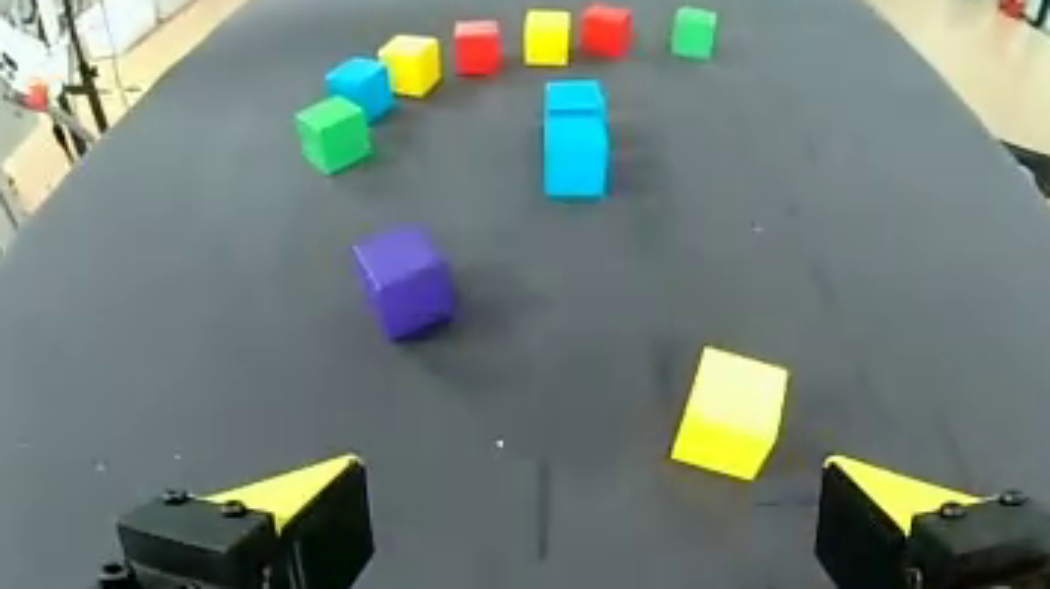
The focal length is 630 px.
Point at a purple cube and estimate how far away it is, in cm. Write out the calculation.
Pixel: (403, 267)
Opposite edges: (385, 231), (429, 328)
Size in the image = √((429 - 385)² + (328 - 231)²) = 107 px
Real size ≈ 4.2 cm
Depth = focal length × real size / size in the image = 630 × 4.2 / 107 = 24.7 cm
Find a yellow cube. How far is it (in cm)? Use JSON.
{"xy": [737, 395], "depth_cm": 19.5}
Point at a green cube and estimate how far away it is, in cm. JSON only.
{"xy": [332, 128], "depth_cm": 30.2}
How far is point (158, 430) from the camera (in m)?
0.186
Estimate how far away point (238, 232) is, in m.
0.276
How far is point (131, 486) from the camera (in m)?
0.166
